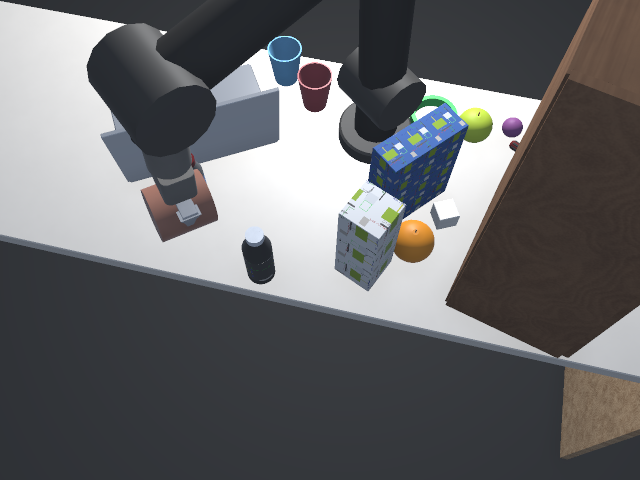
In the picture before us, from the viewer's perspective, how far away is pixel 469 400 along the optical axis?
172.7cm

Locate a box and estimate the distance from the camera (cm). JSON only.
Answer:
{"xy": [367, 234], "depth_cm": 91.3}

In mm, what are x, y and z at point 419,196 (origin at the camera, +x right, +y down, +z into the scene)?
(179, -78, 1111)

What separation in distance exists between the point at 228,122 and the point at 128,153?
182 millimetres

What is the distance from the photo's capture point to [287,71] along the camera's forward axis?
1242mm

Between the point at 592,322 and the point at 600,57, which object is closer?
the point at 600,57

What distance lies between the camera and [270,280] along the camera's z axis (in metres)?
1.094

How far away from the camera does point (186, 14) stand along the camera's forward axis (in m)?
2.371

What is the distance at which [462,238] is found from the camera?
1.136 meters

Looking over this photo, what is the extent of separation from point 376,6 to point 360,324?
111.0cm

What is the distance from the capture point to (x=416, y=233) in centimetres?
106.1

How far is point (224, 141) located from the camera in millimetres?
1149

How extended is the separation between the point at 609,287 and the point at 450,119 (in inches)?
14.44

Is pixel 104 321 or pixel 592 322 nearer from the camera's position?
pixel 592 322

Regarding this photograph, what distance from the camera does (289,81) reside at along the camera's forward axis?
127.6 centimetres

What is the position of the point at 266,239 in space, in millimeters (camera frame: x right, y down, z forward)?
(-87, -1, 1000)

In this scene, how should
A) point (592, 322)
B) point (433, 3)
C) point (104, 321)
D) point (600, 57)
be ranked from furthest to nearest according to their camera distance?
point (433, 3)
point (104, 321)
point (592, 322)
point (600, 57)

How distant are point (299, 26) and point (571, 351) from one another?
1739 mm
